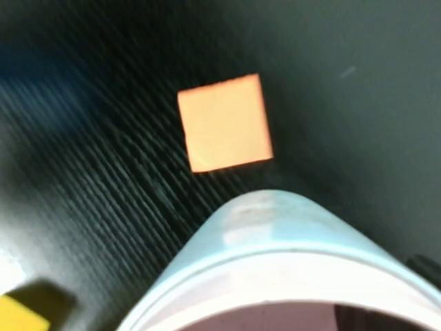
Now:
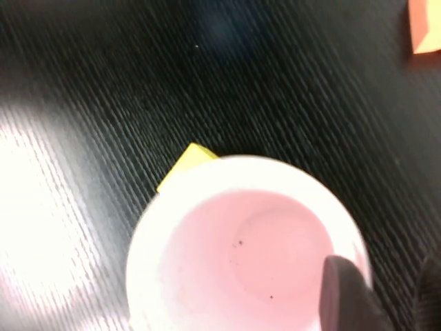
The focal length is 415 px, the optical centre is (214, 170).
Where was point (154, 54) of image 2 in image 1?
out of view
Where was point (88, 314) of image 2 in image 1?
out of view
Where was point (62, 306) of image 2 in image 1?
out of view
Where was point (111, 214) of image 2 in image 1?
out of view
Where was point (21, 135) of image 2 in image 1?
out of view
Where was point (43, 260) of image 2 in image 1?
out of view
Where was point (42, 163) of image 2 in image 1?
out of view
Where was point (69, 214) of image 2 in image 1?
out of view
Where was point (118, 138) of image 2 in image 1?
out of view
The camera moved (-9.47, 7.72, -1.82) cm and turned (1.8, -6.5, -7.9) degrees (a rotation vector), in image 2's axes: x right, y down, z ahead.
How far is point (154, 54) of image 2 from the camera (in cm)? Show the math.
Match in image 1: out of view, so can't triangulate
Depth by eye: about 31.1 cm
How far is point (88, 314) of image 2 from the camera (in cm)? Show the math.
Match in image 1: out of view, so can't triangulate
Depth by eye: about 30.6 cm
